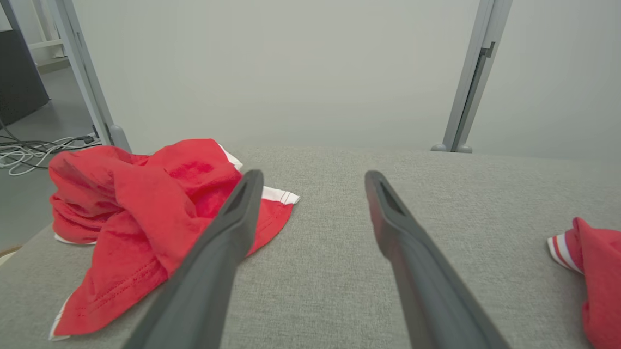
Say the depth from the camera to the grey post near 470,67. 581 mm.
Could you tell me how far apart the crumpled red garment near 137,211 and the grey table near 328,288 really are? 161 mm.
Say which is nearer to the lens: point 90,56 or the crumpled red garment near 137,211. The crumpled red garment near 137,211.
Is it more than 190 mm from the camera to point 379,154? Yes.
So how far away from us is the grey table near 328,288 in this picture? 216 mm.
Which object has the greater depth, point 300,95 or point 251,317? Point 300,95.
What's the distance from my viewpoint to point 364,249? 246 mm.
